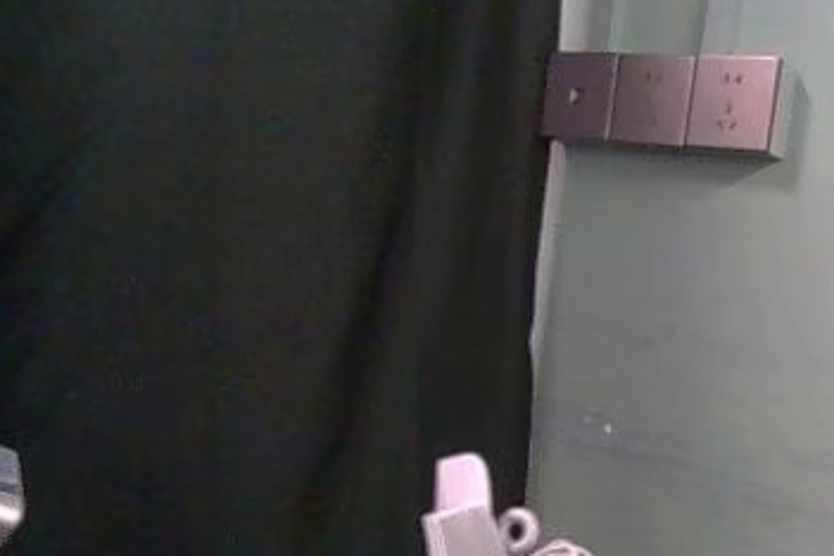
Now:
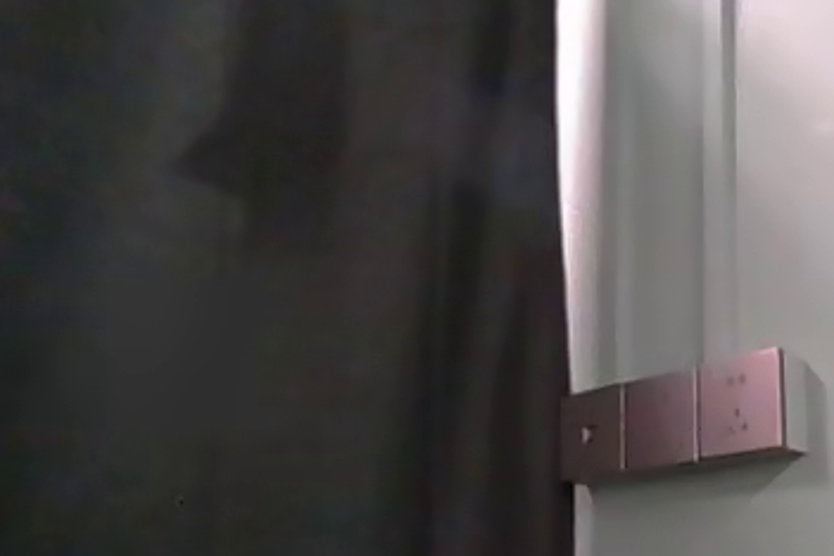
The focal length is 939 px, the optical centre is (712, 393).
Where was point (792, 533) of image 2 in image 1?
[754, 228]
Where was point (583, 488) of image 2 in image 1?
[559, 144]
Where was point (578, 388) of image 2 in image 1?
[567, 47]
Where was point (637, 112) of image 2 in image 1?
out of view
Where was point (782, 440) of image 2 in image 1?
[766, 146]
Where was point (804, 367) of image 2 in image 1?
[796, 79]
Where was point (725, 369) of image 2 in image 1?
[724, 66]
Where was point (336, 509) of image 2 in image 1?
[331, 129]
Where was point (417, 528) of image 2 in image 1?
[403, 159]
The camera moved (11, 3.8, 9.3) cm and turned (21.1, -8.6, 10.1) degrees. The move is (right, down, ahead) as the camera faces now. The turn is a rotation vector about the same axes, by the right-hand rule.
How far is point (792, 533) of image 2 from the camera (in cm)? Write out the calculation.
In image 1: (754, 228)
Lens distortion: small
Without the rotation = (754, 228) rotated by (-21.1, 8.6, -10.1) degrees = (899, 559)
Shift in x = 899 - 792 = 107 px
Pixels from centre = 899 - 712 = 187 px
Depth = (focal length · move right - pixels from centre · move ahead) / shift = (939 · 11 - 187 · 9.3) / 107 = (10329 - 1739.1) / 107 = 8589.9 / 107 = 80.3 cm
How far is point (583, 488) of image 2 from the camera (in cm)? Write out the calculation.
In image 1: (559, 144)
Lens distortion: small
Without the rotation = (559, 144) rotated by (-21.1, 8.6, -10.1) degrees = (695, 513)
Shift in x = 695 - 583 = 112 px
Pixels from centre = 695 - 712 = -17 px
Depth = (focal length · move right - pixels from centre · move ahead) / shift = (939 · 11 - (-17) · 9.3) / 112 = (10329 - (-158.1)) / 112 = 10487.1 / 112 = 93.6 cm
